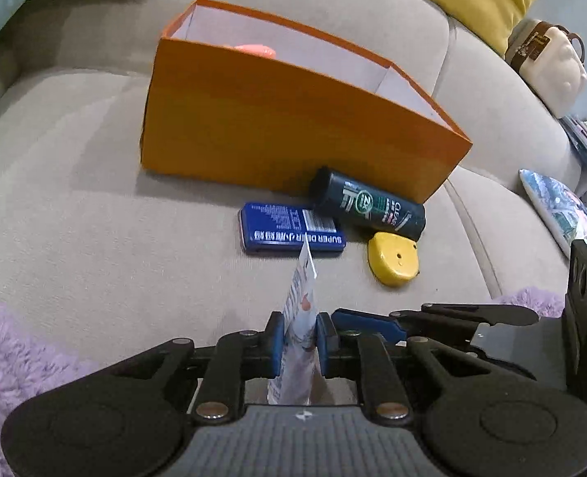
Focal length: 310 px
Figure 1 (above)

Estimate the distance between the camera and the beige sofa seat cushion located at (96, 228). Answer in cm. about 18.5 centimeters
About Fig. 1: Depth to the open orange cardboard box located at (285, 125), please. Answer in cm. about 21.1 centimeters
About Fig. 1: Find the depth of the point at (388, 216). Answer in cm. about 28.0 centimeters
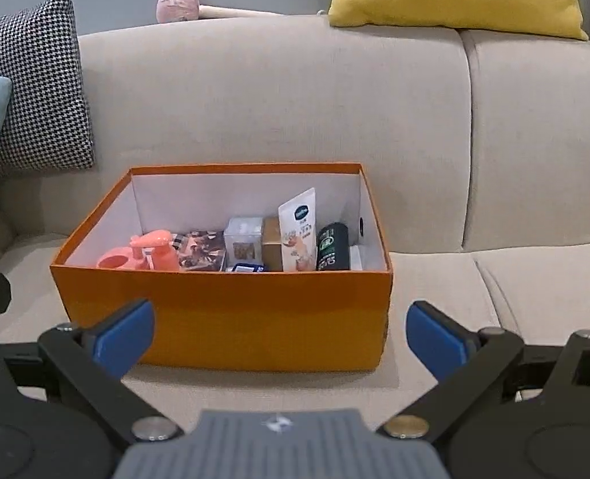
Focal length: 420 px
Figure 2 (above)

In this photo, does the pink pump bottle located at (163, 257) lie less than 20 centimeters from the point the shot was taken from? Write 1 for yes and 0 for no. 0
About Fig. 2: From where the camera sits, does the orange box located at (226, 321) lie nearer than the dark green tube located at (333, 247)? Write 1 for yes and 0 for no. 1
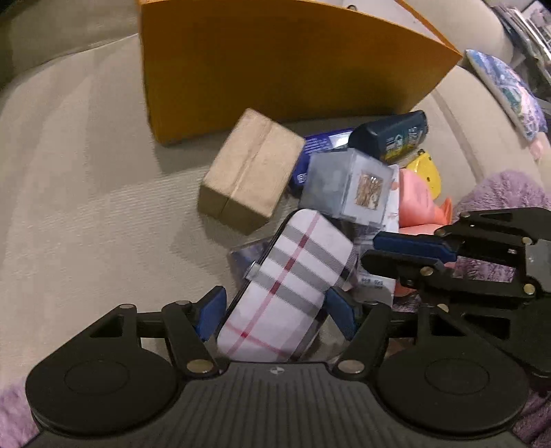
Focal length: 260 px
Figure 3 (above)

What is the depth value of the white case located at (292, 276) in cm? about 13.1 centimeters
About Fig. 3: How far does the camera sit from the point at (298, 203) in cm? about 18.1 centimeters
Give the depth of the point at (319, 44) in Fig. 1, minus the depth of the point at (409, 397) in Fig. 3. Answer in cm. 29.5 centimeters
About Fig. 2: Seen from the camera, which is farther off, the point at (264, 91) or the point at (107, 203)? the point at (264, 91)
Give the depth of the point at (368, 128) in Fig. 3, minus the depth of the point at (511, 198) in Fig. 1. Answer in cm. -41.8 centimeters
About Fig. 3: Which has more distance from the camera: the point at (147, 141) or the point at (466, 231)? the point at (147, 141)
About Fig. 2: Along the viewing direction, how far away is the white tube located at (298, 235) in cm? about 42.9 centimeters
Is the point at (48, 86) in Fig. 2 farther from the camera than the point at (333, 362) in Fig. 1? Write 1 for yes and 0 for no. 1
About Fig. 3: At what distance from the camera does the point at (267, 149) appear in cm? about 12.2 centimeters
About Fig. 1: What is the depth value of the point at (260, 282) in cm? about 22.1 centimeters
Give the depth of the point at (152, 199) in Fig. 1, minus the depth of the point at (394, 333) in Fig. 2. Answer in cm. -20.7 centimeters
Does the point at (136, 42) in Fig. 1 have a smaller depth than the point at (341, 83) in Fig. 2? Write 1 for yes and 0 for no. 1
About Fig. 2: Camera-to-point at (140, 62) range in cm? about 52.6 centimeters
